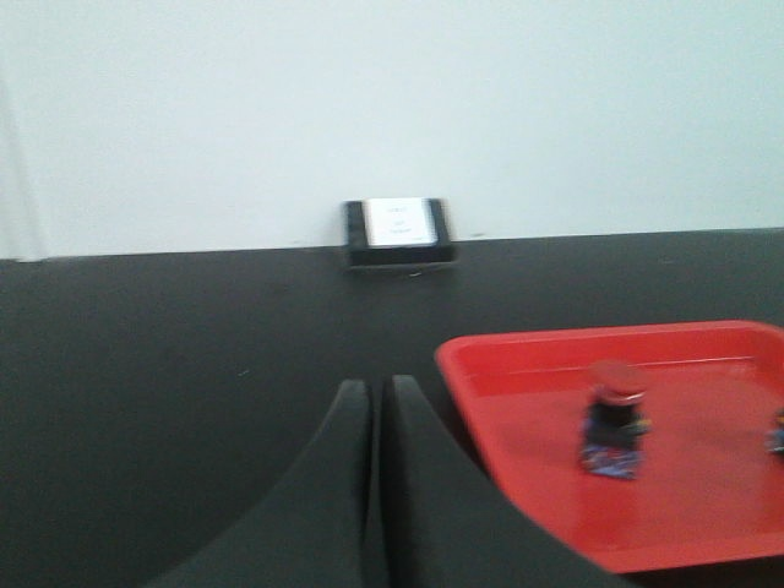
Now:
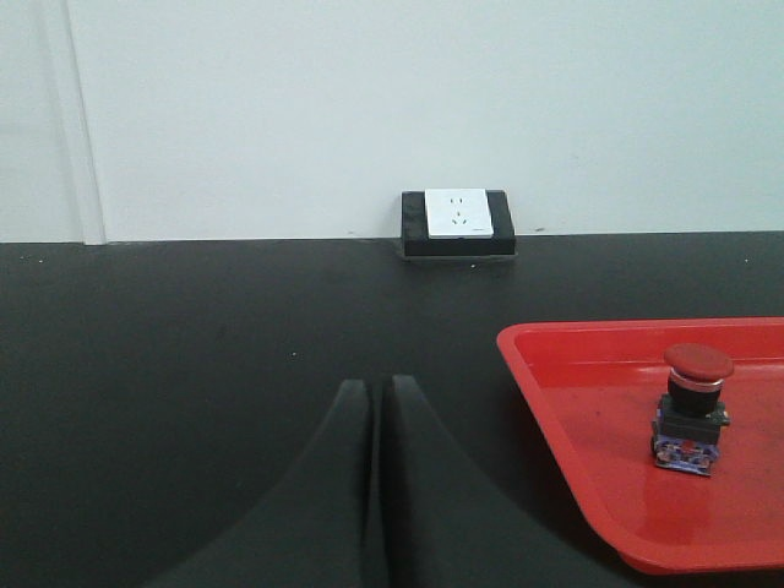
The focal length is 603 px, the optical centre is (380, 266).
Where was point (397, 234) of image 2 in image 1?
[341, 243]
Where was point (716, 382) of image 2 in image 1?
[637, 395]
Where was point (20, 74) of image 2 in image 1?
out of view
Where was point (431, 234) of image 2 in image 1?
[374, 244]
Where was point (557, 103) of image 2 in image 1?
[492, 114]
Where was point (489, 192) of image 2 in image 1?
[427, 201]
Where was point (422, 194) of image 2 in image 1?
[363, 203]
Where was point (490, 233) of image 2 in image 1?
[429, 241]
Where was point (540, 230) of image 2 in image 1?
[479, 235]
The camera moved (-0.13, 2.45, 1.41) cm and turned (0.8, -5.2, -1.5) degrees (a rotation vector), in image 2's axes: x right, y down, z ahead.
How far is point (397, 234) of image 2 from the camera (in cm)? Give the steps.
Same point in image 1: (341, 243)
Lens distortion: small
With the camera's turn undone = (341, 243) rotated by (-0.8, 5.2, 1.5) degrees = (396, 251)
Disparity in y = 251 - 234 = 17 px
Pixels from centre = 251 - 266 = -15 px
Depth = (focal length * move down - pixels from centre * move ahead) / disparity = (603 * 2.45 - (-15) * 1.41) / 17 = (1477.35 - (-21.15)) / 17 = 1498.5 / 17 = 88.1 cm
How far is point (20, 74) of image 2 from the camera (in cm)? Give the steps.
Same point in image 1: out of view, so can't triangulate
Depth by eye ~ 78.8 cm
